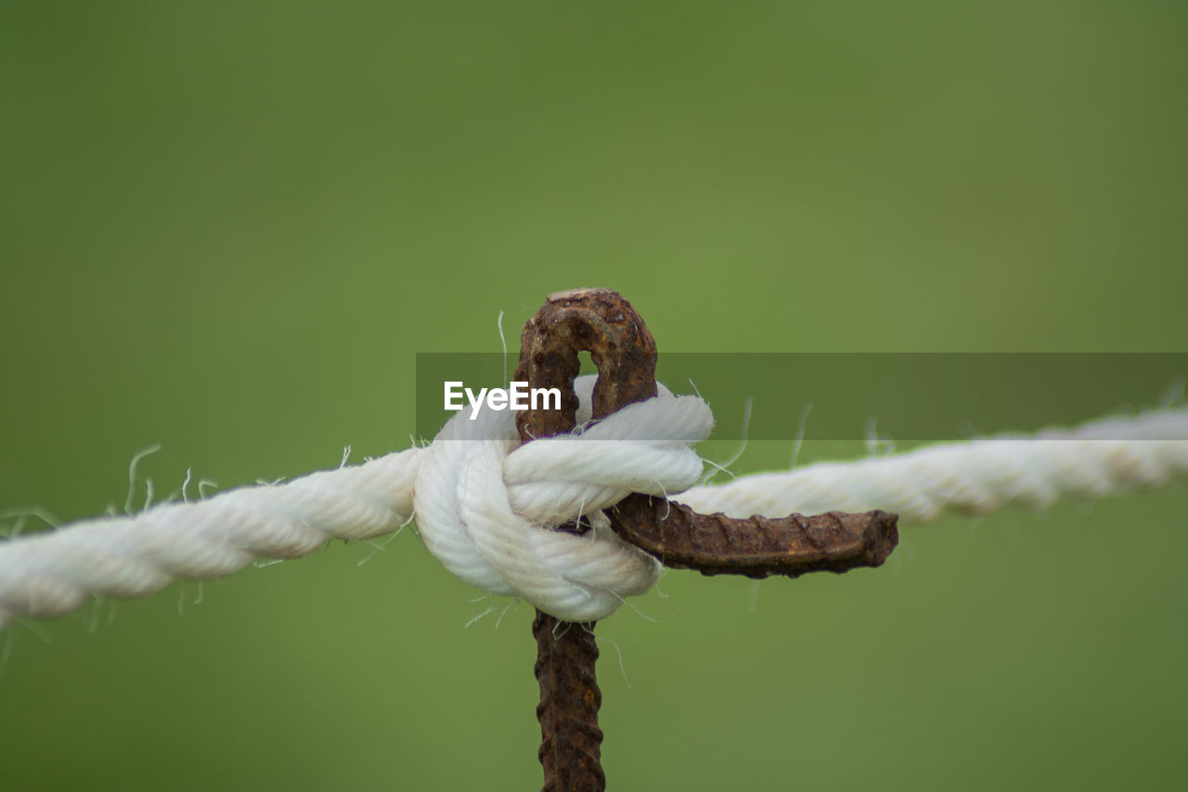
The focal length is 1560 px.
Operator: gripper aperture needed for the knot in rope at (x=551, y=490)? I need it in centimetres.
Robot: 4.5 centimetres.
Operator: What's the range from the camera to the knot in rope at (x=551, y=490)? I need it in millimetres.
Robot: 230 millimetres.
